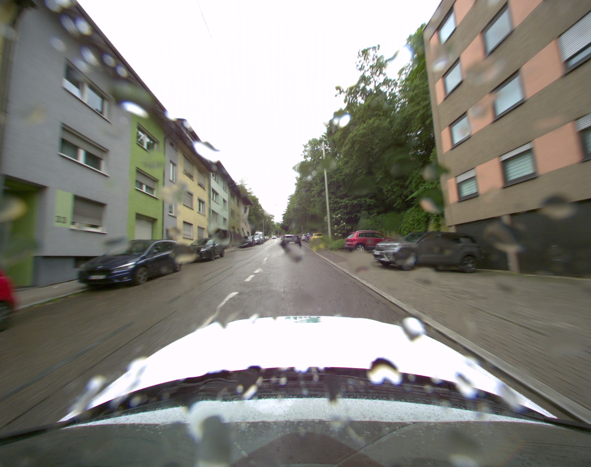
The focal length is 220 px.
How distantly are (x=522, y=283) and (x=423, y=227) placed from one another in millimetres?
10621

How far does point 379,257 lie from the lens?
29.7 ft

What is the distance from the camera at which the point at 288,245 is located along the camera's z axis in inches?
769

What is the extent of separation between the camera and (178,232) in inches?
684

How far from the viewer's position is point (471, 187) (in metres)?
10.2

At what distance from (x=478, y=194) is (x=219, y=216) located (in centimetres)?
2566

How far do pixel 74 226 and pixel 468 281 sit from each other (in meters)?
14.6

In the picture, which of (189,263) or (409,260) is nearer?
(409,260)

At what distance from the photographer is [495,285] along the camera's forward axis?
240 inches

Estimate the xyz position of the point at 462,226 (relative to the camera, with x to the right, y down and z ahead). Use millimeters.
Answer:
(7938, -270, 10763)

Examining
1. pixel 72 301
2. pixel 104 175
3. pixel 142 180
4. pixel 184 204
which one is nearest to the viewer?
pixel 72 301

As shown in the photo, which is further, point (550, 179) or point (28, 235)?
point (28, 235)

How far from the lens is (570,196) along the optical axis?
6602 mm

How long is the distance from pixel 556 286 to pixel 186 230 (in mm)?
21435

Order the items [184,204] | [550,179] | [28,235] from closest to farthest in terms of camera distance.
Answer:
[550,179] → [28,235] → [184,204]

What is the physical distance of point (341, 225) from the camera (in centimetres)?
2089

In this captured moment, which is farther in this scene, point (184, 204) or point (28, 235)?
point (184, 204)

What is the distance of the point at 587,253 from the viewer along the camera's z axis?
6308mm

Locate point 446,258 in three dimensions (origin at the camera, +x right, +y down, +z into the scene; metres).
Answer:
(5.79, 1.00, 8.72)

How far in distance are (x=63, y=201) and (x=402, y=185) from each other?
80.0 feet

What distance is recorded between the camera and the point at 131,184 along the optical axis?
12222 millimetres

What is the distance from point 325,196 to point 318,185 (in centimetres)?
139

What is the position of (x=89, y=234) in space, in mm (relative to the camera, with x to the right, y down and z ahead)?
(-9013, 101, 9461)
